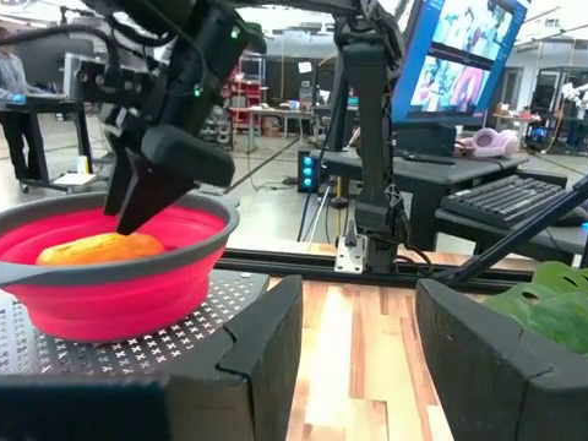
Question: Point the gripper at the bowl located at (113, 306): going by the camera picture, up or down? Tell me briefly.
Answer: Down from the camera's view.

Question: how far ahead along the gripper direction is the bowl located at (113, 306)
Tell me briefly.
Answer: Approximately 0.140 meters.

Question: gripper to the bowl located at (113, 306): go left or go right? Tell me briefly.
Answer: Left!

